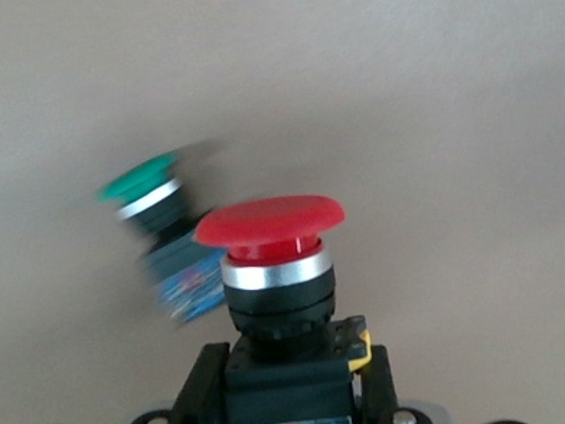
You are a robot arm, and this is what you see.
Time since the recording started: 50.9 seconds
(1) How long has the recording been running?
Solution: The recording has been running for 50.9 seconds.
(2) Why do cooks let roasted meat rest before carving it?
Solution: Resting helps the meat keep more of its juices when it is cut.
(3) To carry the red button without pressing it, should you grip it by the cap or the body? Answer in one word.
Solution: Body
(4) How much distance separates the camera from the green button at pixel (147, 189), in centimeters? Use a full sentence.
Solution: Measured from the camera, the green button at pixel (147, 189) is 27.8 centimeters away.
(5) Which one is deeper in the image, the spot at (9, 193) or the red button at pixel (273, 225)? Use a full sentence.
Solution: In this photo, of the red button at pixel (273, 225) and the spot at (9, 193), the more distant one is the spot at (9, 193).
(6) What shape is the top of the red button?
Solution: A wide, round mushroom shape
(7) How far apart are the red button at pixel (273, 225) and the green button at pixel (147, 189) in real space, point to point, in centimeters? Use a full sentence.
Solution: The real-world distance between the red button at pixel (273, 225) and the green button at pixel (147, 189) is approximately 14.3 centimeters.
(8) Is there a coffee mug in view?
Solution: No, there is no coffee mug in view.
